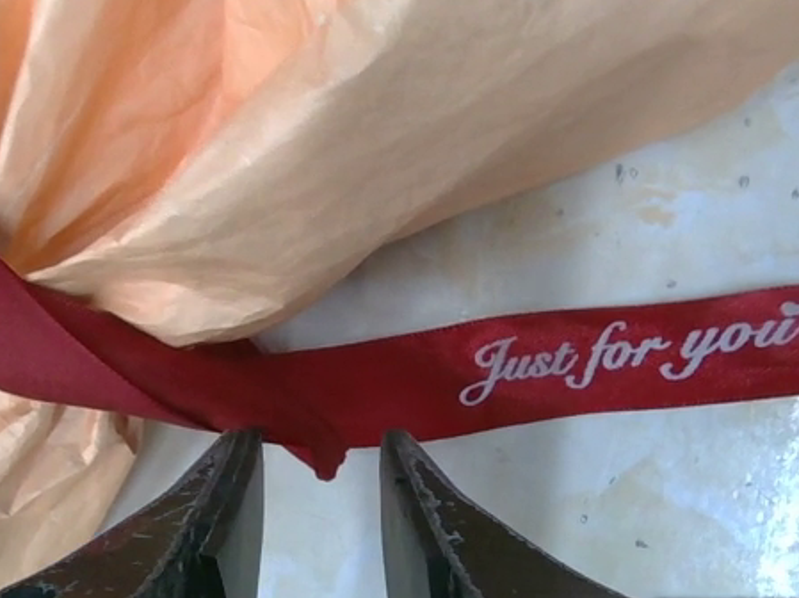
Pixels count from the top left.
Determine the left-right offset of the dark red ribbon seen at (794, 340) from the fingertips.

0.10m right, roughly.

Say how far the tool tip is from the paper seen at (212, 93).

It measures 0.07m.

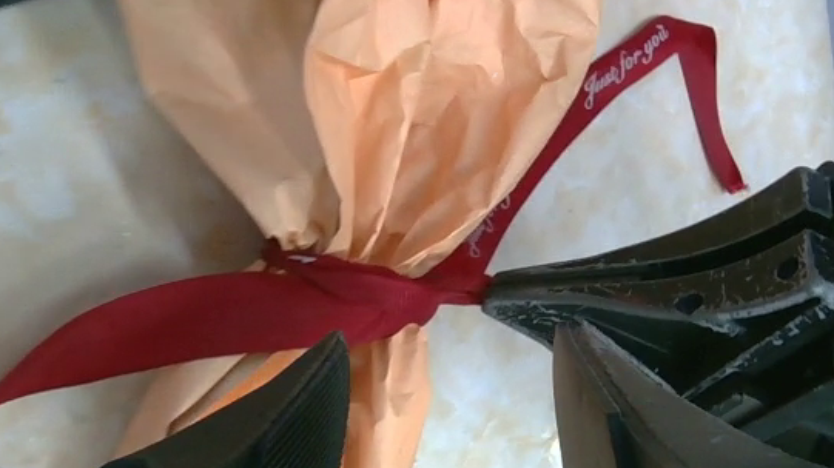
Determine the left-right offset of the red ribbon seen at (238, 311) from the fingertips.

0.07m left, roughly.

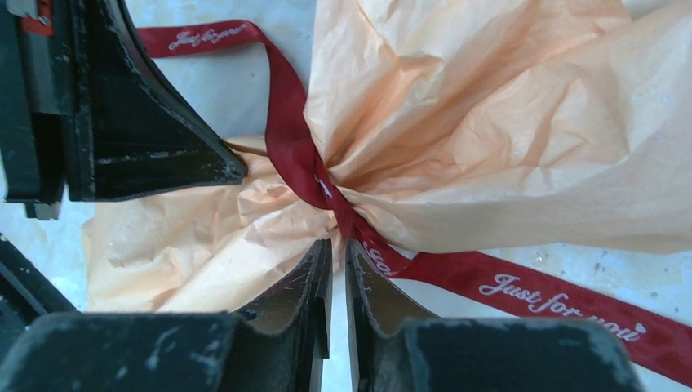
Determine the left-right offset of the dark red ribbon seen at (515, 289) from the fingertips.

0.09m right, roughly.

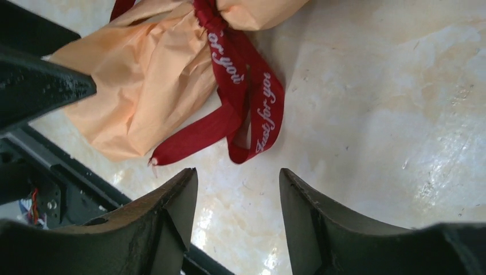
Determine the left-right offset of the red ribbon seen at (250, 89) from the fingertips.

0.01m right, roughly.

